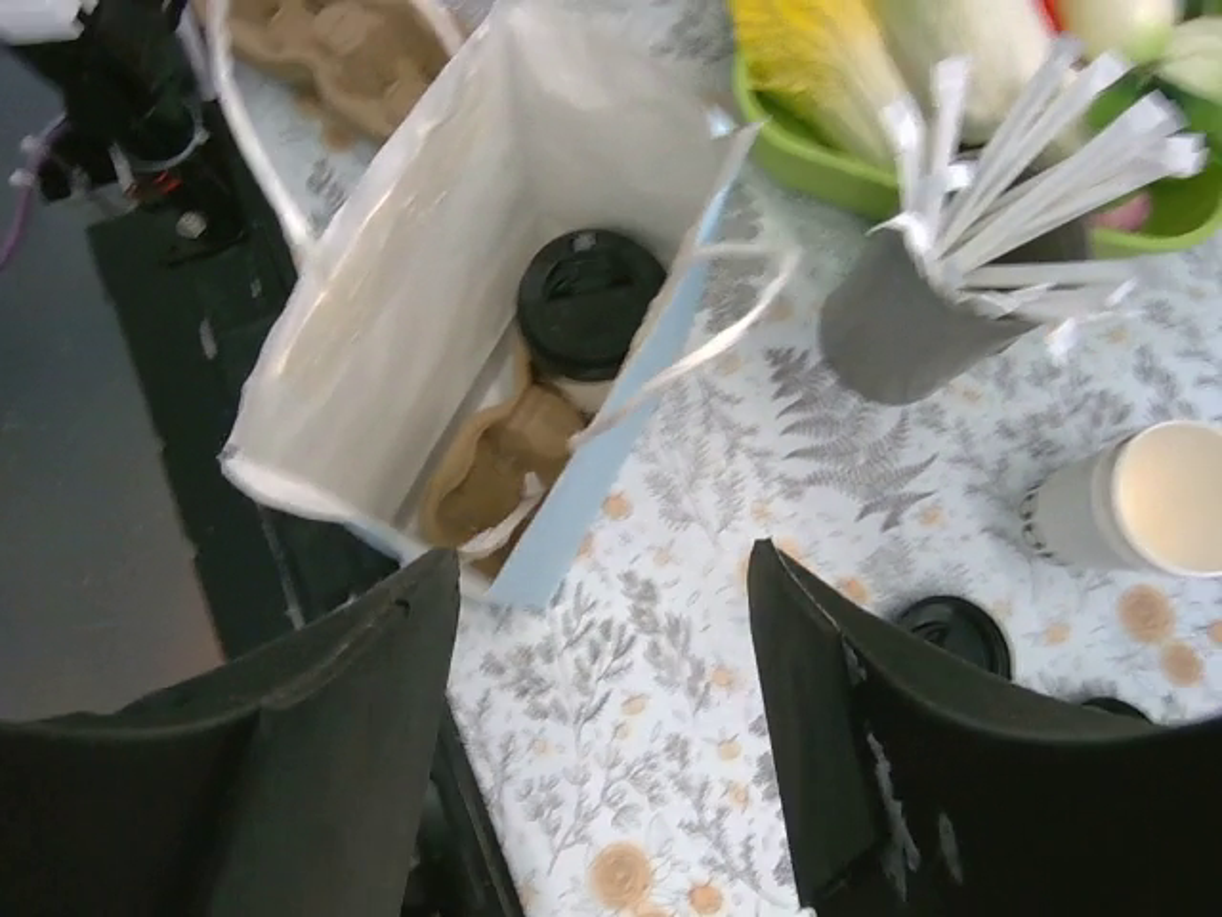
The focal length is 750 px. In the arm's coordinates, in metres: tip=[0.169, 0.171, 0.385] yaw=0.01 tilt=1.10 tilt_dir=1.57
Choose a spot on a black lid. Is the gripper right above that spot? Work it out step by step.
Black lid: pixel (587, 287)
Going straight down, the gripper lands at: (594, 619)
Offset right in the picture: about -0.007 m
Offset up in the picture: about 0.173 m
Picture right, in the arm's axes = (cos(yaw), sin(yaw)) = (cos(0.01), sin(0.01)) = (1.000, 0.010)
Picture up, in the arm's axes = (-sin(yaw), cos(yaw)) = (-0.010, 1.000)
Move = offset right * picture right + offset up * picture up = -0.007 * (1.000, 0.010) + 0.173 * (-0.010, 1.000) = (-0.009, 0.173) m
Goal = tip + move = (0.169, 0.171) + (-0.009, 0.173) = (0.160, 0.344) m
Distance to move = sqrt((-0.009)^2 + 0.173^2) = 0.173 m
Lined up (within 0.02 m)? 0.173 >= 0.02, so no
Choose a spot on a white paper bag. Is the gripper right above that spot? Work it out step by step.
White paper bag: pixel (548, 132)
Going straight down, the gripper lands at: (594, 619)
Offset right in the picture: about -0.026 m
Offset up in the picture: about 0.223 m
Picture right, in the arm's axes = (cos(yaw), sin(yaw)) = (cos(0.01), sin(0.01)) = (1.000, 0.010)
Picture up, in the arm's axes = (-sin(yaw), cos(yaw)) = (-0.010, 1.000)
Move = offset right * picture right + offset up * picture up = -0.026 * (1.000, 0.010) + 0.223 * (-0.010, 1.000) = (-0.028, 0.223) m
Goal = tip + move = (0.169, 0.171) + (-0.028, 0.223) = (0.141, 0.394) m
Distance to move = sqrt((-0.028)^2 + 0.223^2) = 0.225 m
Lined up (within 0.02 m)? 0.225 >= 0.02, so no
